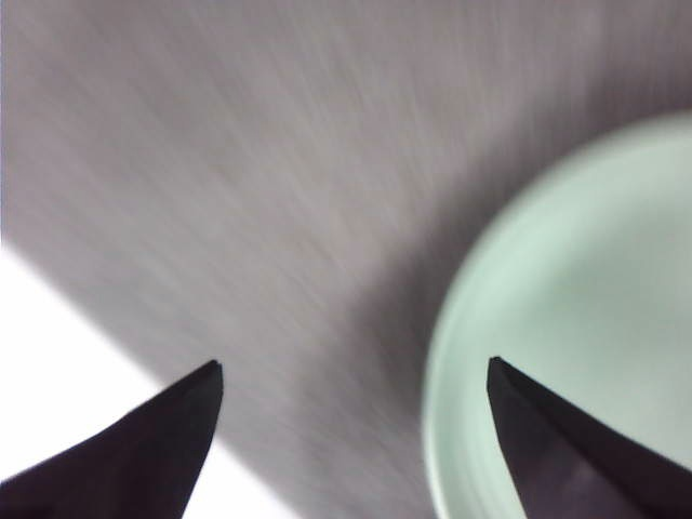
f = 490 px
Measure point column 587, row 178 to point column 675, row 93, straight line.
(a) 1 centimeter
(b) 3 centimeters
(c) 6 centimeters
(c) 6 centimeters
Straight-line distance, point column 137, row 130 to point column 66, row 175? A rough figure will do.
3 centimeters
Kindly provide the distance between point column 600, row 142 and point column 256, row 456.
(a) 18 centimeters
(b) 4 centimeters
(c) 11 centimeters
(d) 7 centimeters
(a) 18 centimeters
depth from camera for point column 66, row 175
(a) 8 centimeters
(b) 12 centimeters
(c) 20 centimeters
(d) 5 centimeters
(c) 20 centimeters
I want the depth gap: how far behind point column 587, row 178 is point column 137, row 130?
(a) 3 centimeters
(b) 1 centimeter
(a) 3 centimeters
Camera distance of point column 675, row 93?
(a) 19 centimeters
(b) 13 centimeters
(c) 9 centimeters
(a) 19 centimeters
